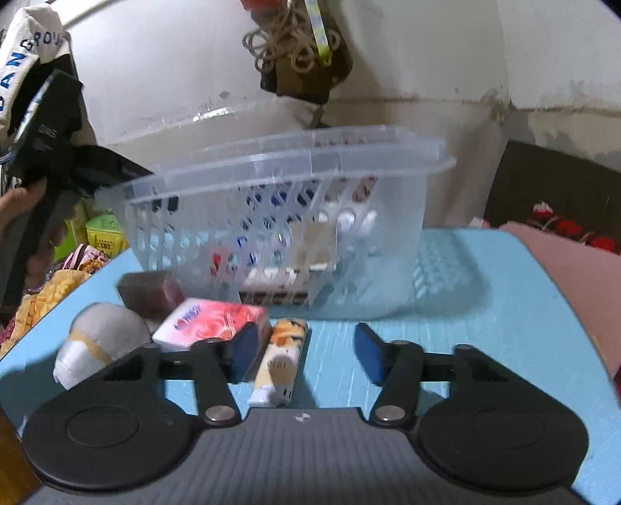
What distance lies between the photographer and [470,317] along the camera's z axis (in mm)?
198

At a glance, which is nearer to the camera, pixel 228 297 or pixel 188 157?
pixel 228 297

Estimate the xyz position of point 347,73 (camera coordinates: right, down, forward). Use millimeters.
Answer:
(120, -555, 725)

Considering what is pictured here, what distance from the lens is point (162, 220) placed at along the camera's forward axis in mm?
198

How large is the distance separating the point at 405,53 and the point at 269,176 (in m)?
1.09

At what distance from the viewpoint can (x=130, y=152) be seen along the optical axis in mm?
969

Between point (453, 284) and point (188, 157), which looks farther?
point (188, 157)

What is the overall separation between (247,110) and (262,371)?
1003 mm

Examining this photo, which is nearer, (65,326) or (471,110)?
(65,326)

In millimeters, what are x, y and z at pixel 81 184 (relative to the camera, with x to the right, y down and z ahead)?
(-182, -61, 175)

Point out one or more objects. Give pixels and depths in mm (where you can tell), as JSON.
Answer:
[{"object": "yellow-white tube", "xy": [281, 359], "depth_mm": 177}, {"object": "pink cushion", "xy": [575, 268]}, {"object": "basket", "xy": [295, 163], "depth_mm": 147}, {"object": "dark brown block", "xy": [150, 295], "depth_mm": 210}, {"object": "pink tissue pack", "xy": [206, 323], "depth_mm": 192}, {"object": "white taped roll", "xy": [99, 344], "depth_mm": 149}]

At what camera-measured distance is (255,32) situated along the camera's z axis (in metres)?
0.67

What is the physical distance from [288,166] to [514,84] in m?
1.32

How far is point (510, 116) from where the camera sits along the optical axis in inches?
36.03

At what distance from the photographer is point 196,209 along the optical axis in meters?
0.19

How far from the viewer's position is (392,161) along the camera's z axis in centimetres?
13.7

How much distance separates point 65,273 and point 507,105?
1.89 m

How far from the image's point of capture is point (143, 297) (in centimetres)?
21.1
